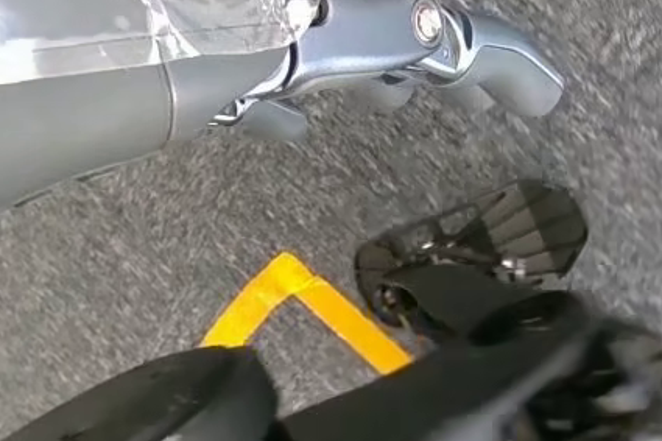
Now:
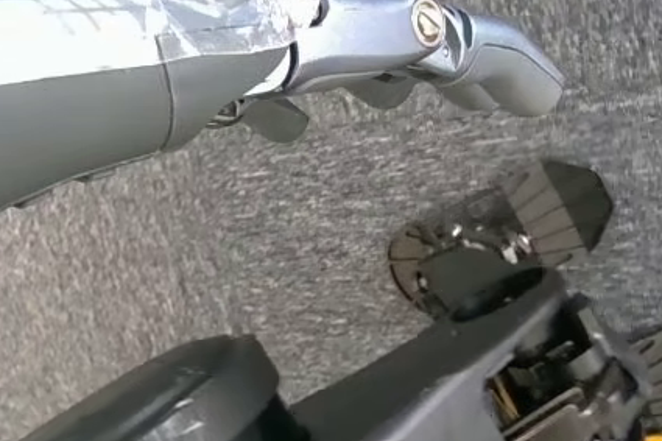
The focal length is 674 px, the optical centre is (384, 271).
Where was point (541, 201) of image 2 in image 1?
[515, 221]
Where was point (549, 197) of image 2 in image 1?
[523, 217]
